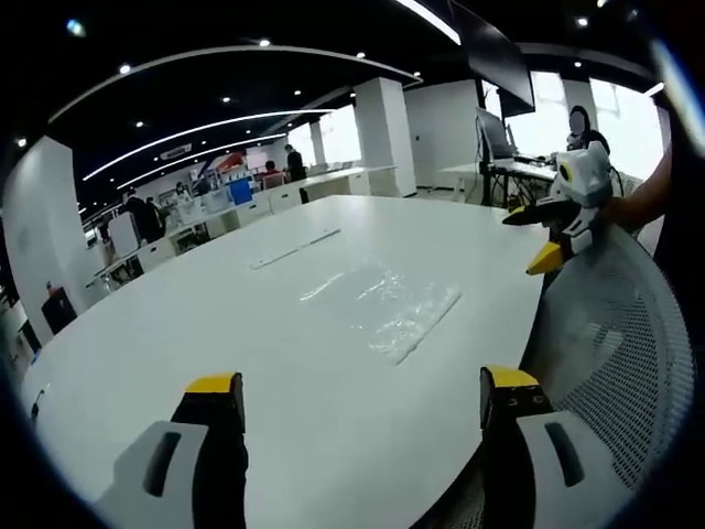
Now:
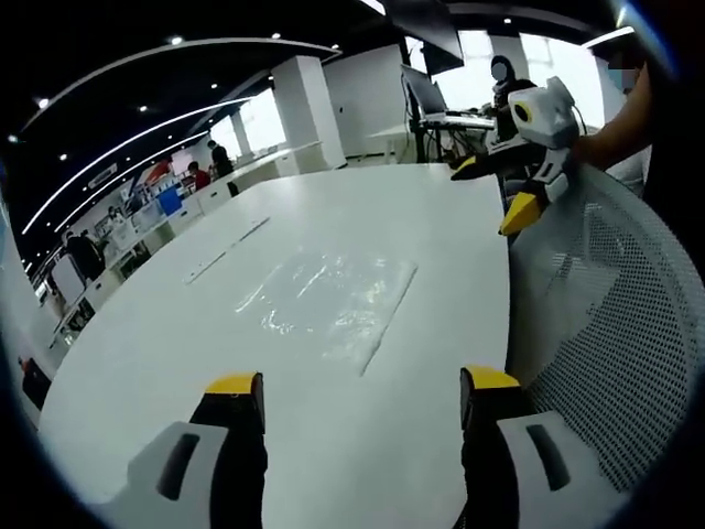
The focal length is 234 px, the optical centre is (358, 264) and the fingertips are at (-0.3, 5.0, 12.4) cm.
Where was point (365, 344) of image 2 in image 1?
[404, 346]
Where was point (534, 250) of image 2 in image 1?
[562, 298]
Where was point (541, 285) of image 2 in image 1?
[560, 328]
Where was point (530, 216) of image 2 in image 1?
[554, 262]
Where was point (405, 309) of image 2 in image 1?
[444, 324]
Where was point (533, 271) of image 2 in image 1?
[558, 317]
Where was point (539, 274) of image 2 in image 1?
[563, 320]
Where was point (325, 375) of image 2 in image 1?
[365, 363]
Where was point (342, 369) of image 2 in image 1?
[380, 361]
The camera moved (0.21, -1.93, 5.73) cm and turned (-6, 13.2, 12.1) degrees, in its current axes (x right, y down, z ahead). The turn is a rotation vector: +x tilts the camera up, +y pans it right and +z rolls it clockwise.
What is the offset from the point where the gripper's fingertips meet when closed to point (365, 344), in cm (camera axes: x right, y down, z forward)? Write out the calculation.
Match in image 1: (404, 346)
Lens distortion: small
Without the rotation = (404, 346) rotated by (6, -13.2, -12.1) degrees = (362, 313)
Disparity in y = 313 − 344 = -31 px
Pixels from centre = 313 − 264 = 49 px
Depth = (focal length × move down − pixels from centre × move ahead) ÷ disparity = (234 × (-1.93) − 49 × 5.73) ÷ (-31) = (-451.62 − 280.77) ÷ (-31) = -732.39 ÷ (-31) = 23.6 cm
Right of the camera ≈ 0.8 cm
Down from the camera ≈ 8.4 cm
From the fingertips = (right, down, depth) − fingertips = (0.8, 8.4, 23.6) − (-0.3, 5.0, 12.4) = (1.1, 3.4, 11.2) cm
Between the fingers? no
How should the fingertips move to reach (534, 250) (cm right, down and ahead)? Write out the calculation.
Match in image 1: (562, 298)
Lens distortion: too large to triangulate
Depth by eye ≈ 23.9 cm
Right of the camera ≈ 22.8 cm
Down from the camera ≈ -1.8 cm
From the fingertips = (right, down, depth) − fingertips = (22.8, -1.8, 23.9) − (-0.3, 5.0, 12.4) = (23.1, -6.8, 11.5) cm
Between the fingers? no
